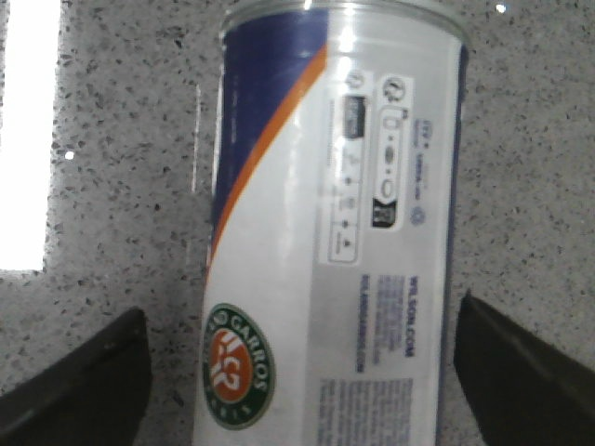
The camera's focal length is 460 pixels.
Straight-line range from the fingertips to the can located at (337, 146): 5.0 centimeters.
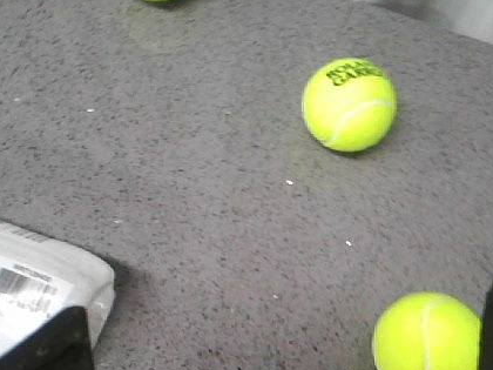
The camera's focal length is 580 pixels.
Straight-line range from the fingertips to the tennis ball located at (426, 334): 22.4 centimeters.
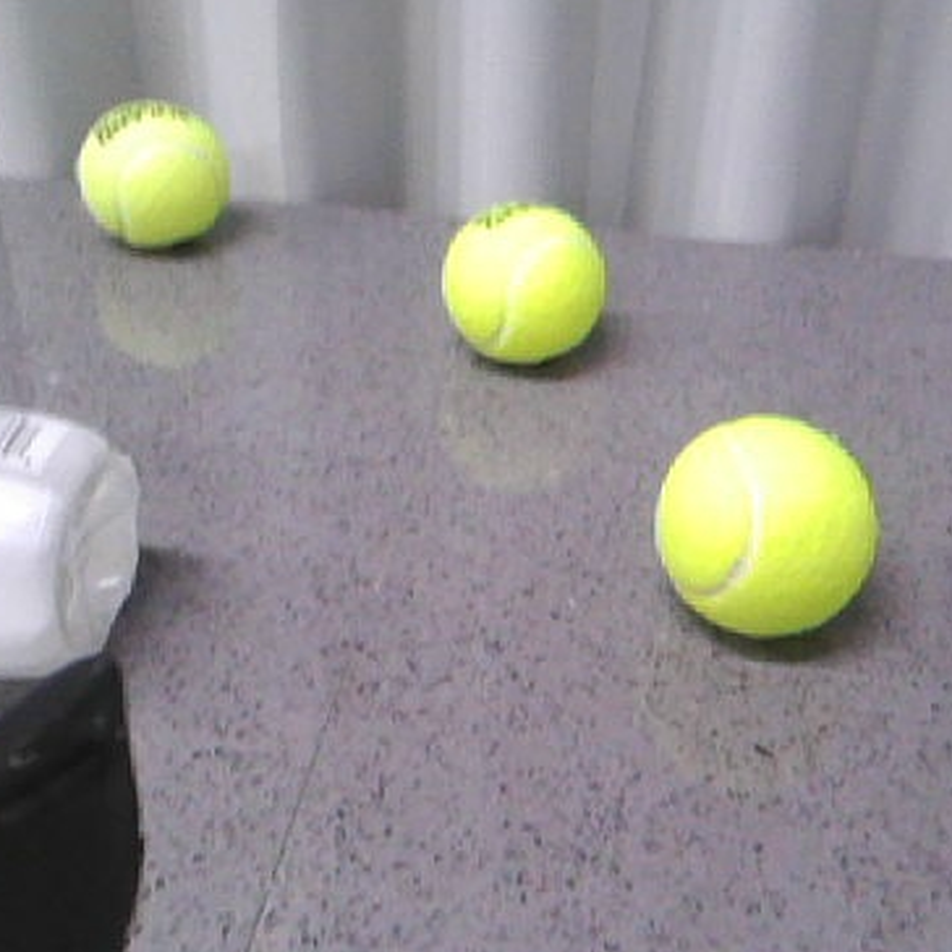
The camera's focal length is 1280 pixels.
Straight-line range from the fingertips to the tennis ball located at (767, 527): 25.9 centimeters.
